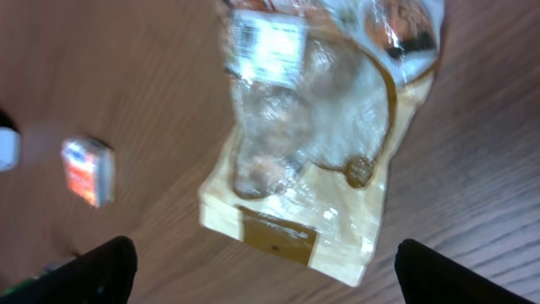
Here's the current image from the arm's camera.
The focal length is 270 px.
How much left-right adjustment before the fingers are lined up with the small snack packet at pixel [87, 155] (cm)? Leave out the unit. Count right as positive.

-20.8

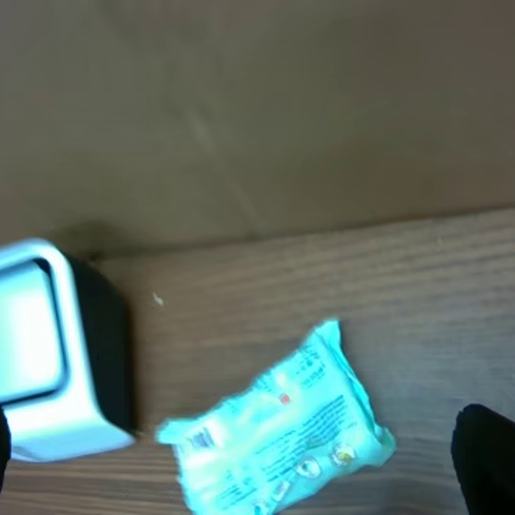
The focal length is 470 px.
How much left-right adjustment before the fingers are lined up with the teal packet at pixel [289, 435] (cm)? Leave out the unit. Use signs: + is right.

2.9

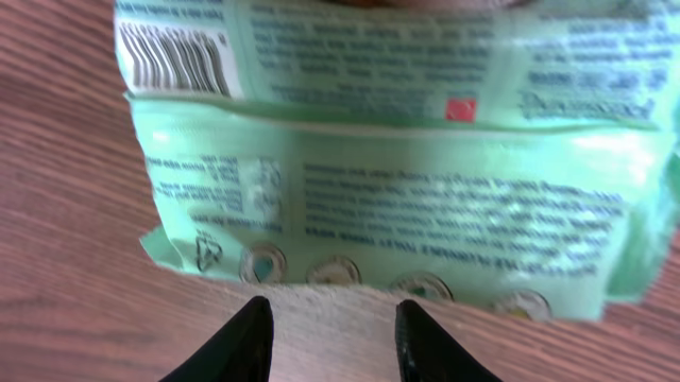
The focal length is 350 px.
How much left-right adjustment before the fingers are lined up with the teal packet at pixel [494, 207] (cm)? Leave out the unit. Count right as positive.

3.6

